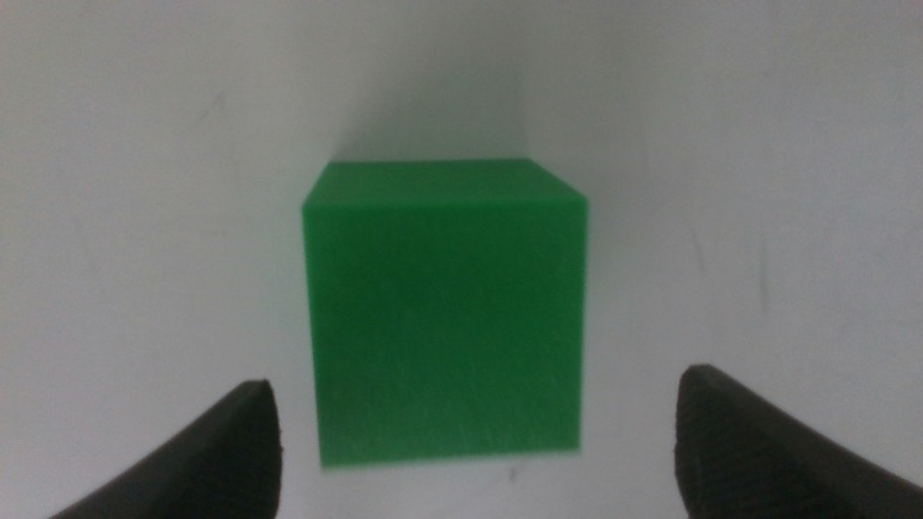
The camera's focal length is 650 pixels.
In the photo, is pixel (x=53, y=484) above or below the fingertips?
below
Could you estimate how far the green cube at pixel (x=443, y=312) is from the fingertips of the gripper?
approx. 24 millimeters
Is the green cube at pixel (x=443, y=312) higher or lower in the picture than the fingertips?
higher
